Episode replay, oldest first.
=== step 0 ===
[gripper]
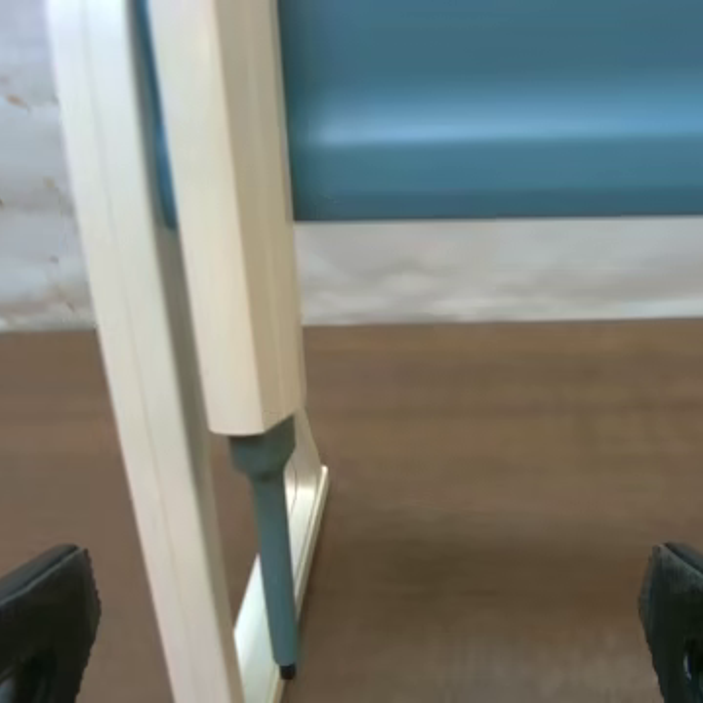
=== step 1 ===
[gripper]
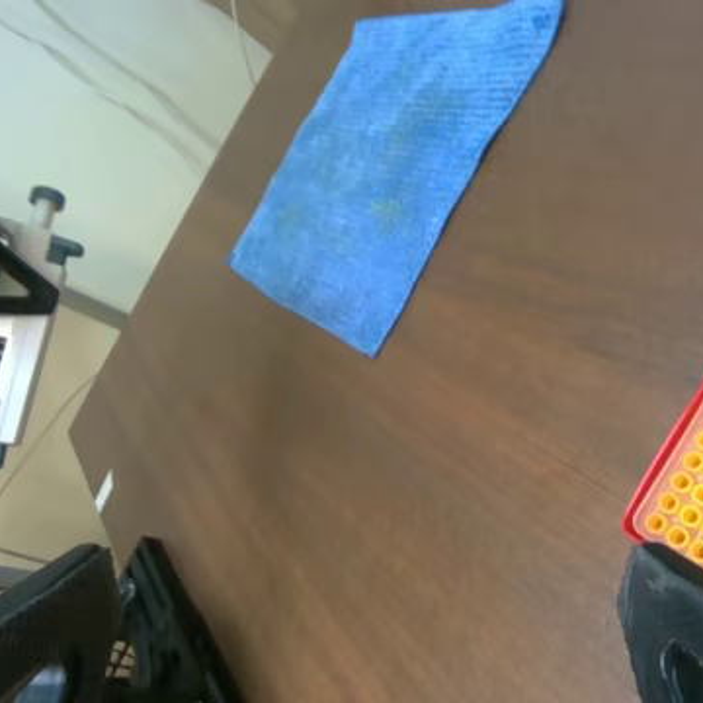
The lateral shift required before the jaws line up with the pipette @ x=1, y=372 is 19.8 cm to the left.
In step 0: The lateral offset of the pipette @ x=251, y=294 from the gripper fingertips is 2.7 cm to the left.
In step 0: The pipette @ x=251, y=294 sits 13.8 cm from the camera.
